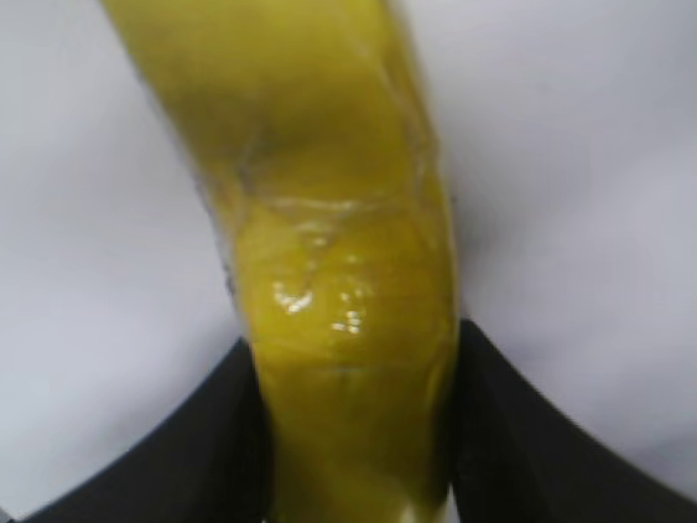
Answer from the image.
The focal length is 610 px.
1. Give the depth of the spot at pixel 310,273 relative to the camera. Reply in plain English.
It's about 3.5 inches away.
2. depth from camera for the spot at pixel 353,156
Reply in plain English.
Estimated at 3.4 inches.
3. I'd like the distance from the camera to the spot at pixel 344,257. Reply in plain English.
Approximately 3.5 inches.
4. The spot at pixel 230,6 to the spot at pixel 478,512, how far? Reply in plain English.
Around 3.2 inches.
